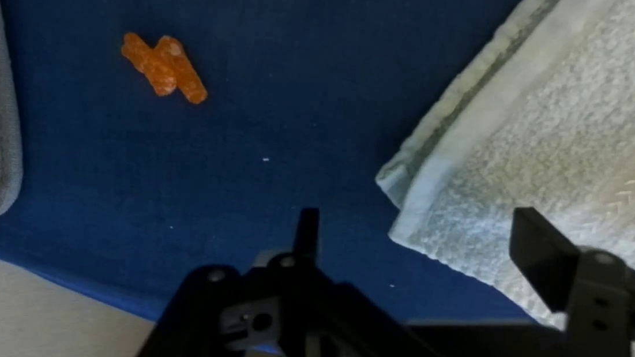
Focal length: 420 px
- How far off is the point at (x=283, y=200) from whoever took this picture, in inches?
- 8.1 in
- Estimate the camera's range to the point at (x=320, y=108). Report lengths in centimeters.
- 18.8 cm
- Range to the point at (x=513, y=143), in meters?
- 0.176 m
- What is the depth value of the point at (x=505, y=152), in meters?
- 0.177 m
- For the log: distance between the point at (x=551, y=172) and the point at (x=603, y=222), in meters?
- 0.033 m
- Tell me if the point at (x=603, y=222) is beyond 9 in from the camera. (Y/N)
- N
